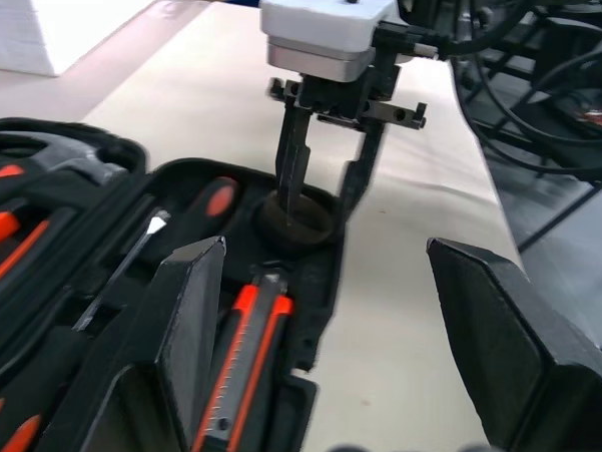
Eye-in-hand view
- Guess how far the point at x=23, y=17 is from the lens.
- Roughly 364 millimetres.
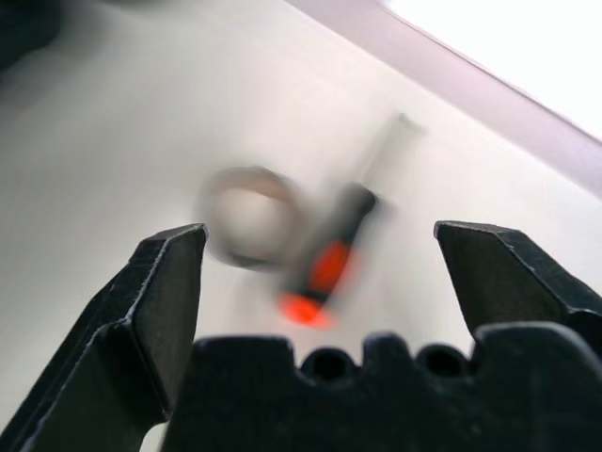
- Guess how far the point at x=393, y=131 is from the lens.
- Roughly 258 millimetres.
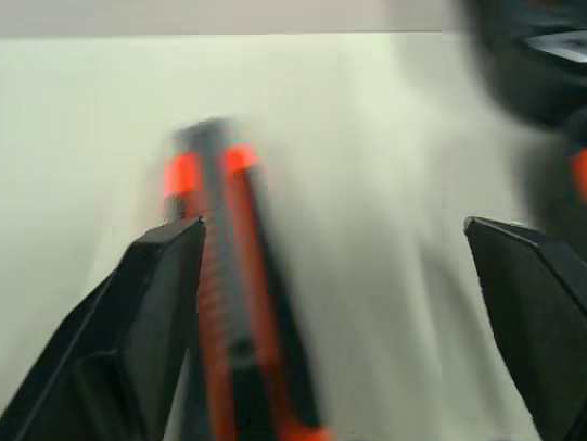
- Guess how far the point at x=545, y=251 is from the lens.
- Roughly 75 millimetres.
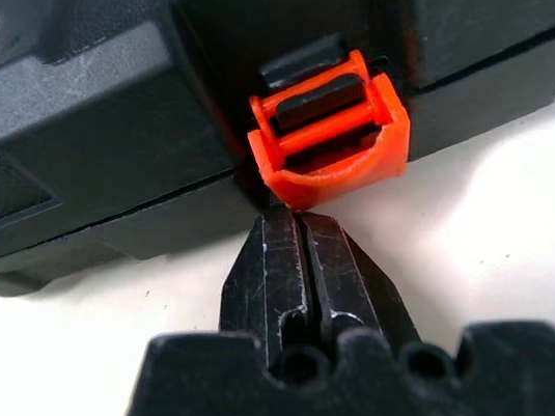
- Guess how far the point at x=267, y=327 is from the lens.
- Roughly 61 millimetres.
